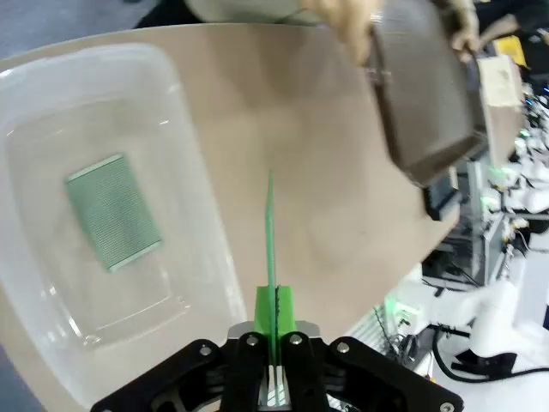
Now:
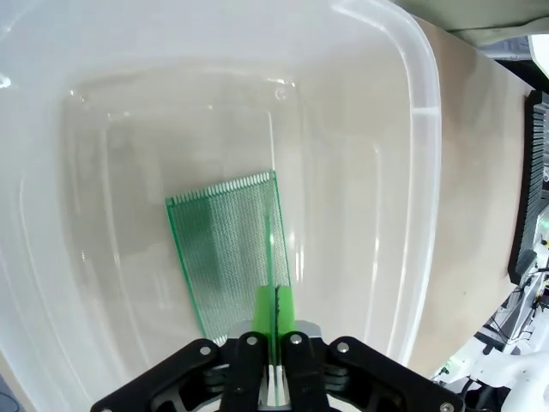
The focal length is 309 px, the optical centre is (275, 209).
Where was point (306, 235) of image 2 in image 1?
[159, 192]
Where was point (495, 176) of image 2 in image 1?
[361, 126]
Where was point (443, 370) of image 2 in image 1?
[403, 321]
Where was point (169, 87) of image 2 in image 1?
[57, 121]
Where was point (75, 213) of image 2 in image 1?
[20, 198]
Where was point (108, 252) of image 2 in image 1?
[39, 218]
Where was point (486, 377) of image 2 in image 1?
[446, 318]
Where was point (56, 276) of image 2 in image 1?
[13, 237]
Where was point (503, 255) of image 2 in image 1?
[410, 196]
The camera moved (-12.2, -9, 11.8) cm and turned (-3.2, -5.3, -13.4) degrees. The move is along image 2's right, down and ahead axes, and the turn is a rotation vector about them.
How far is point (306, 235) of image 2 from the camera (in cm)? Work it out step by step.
Same point in image 1: (159, 192)
Lens distortion: too large to triangulate
Depth by eye ≈ 24.8 cm
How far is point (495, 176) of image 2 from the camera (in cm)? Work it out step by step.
Same point in image 1: (361, 126)
Lens distortion: too large to triangulate
Depth by eye ≈ 44.6 cm
